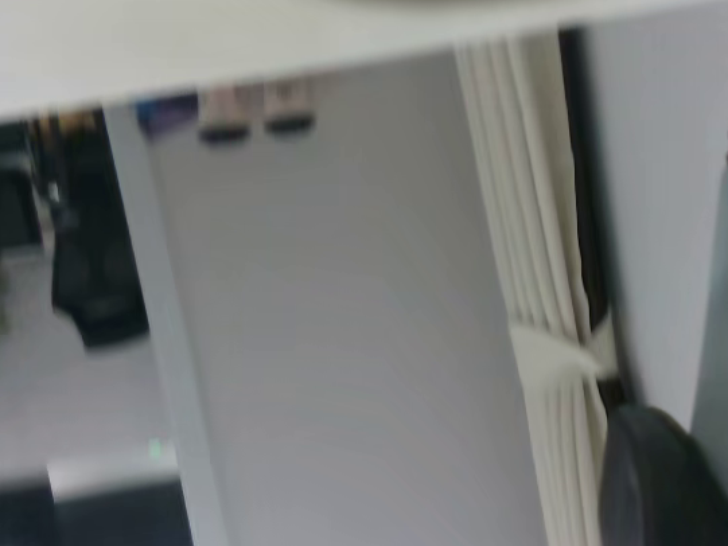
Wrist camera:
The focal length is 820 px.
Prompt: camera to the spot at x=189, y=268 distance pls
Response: 1.74 metres

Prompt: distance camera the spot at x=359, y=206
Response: 1.68 metres

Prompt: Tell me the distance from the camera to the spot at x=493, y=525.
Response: 1.71 metres

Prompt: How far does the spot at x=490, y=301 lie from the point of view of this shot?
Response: 1.67 metres

